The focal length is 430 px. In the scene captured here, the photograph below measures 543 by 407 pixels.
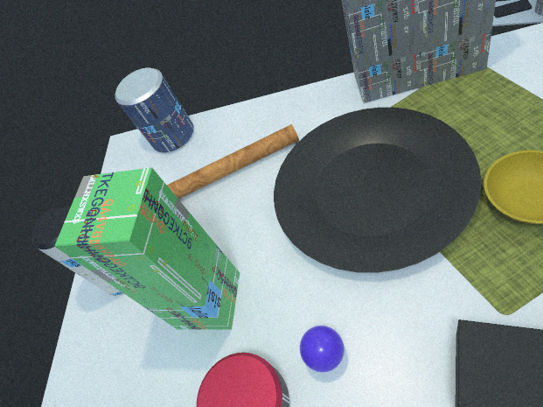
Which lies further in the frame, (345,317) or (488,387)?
(345,317)

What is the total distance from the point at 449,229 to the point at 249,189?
0.26 meters

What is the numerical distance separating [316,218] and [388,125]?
158mm

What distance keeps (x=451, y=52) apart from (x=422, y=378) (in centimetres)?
39.4

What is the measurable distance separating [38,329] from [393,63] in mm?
1624

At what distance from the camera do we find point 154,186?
34.7 centimetres

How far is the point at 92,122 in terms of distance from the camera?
7.443ft

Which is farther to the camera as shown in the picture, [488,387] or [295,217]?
[295,217]

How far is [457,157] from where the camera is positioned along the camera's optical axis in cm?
49.1

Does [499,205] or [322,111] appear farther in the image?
[322,111]

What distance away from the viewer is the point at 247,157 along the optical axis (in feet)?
1.91

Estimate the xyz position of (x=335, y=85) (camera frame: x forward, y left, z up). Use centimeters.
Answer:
(63.9, -9.5, 17.7)

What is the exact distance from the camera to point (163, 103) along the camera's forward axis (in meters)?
0.60

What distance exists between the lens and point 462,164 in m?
0.48

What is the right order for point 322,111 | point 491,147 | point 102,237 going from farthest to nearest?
1. point 322,111
2. point 491,147
3. point 102,237

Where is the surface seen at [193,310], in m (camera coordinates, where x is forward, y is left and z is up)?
(0.427, 0.078, -0.107)

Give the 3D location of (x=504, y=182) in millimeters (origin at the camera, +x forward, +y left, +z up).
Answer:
(464, -253, 23)

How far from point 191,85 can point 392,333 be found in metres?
1.99

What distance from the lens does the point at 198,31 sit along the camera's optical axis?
96.84 inches

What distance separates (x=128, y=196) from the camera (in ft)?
1.10

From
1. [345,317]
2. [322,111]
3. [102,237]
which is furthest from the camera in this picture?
[322,111]

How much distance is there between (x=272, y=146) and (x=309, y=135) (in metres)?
0.05

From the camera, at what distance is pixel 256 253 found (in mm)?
516
